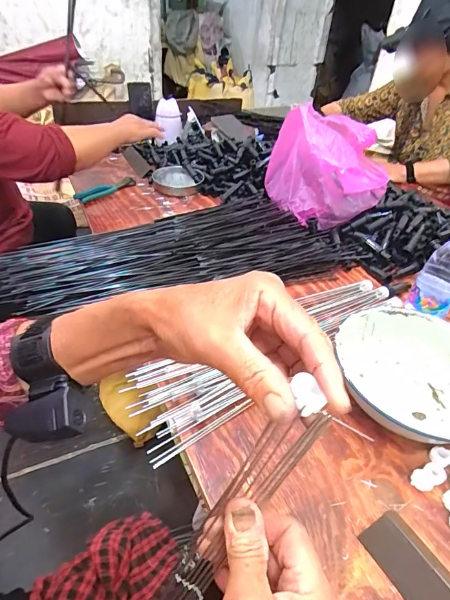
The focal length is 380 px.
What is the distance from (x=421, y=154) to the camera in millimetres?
1197

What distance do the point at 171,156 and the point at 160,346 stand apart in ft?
2.857

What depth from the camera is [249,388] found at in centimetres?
21.3

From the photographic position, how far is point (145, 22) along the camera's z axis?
2.008 m

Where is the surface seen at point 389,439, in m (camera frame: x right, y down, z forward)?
(0.200, 0.170, 0.457)

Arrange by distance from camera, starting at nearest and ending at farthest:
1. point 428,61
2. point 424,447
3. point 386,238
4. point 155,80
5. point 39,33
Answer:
point 424,447 → point 386,238 → point 428,61 → point 39,33 → point 155,80

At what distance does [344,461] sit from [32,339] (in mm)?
356

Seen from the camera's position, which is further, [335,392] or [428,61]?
[428,61]

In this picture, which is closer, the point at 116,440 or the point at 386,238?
the point at 386,238

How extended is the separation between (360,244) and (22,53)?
6.663ft

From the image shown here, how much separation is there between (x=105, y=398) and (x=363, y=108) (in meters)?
1.304

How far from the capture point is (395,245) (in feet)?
2.467

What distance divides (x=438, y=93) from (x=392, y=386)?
3.353ft

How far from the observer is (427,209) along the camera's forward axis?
2.653ft

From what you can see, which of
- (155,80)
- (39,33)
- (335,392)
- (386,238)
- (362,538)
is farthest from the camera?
(155,80)

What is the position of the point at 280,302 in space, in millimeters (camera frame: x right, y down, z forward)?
(33, 2, 226)

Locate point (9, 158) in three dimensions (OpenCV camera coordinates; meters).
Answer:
(-0.399, -0.262, 0.696)

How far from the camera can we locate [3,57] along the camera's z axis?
1.847 m

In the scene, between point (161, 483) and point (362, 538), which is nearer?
point (362, 538)

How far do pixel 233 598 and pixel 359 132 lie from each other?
2.622ft

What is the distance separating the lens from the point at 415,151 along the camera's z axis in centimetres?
121.1

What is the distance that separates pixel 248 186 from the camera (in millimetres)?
912

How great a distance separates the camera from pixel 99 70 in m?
2.068
